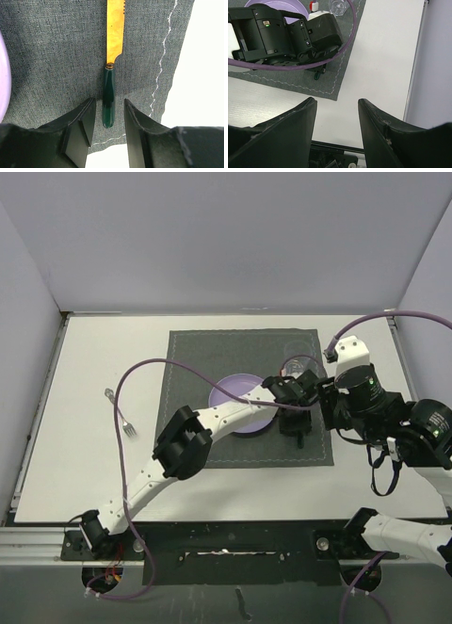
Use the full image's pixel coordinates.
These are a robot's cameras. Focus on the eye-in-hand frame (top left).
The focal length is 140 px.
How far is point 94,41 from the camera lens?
117 mm

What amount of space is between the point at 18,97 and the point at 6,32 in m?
0.06

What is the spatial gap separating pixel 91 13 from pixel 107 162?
22.8 centimetres

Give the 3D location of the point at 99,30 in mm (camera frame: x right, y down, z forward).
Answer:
(-12, -46, 113)

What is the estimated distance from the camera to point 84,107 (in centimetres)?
11.1

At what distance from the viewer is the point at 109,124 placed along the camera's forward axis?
0.17m

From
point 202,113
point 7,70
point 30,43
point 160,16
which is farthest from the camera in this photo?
point 202,113

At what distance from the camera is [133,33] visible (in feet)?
0.41

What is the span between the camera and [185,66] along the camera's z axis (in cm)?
16.9

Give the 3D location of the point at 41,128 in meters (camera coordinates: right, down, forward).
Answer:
(-0.036, 0.022, 0.069)

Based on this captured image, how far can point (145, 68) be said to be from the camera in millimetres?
150

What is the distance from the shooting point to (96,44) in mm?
119

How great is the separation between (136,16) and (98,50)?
44 mm

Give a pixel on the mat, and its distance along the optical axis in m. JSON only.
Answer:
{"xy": [52, 60], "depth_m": 0.113}

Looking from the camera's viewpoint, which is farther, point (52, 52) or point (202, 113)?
point (202, 113)

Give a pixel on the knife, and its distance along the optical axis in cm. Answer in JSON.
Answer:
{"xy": [108, 95], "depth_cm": 14.7}

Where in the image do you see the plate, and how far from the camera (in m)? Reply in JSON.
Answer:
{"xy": [3, 80], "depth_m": 0.086}

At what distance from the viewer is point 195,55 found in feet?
0.54

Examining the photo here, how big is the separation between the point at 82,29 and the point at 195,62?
14.5cm
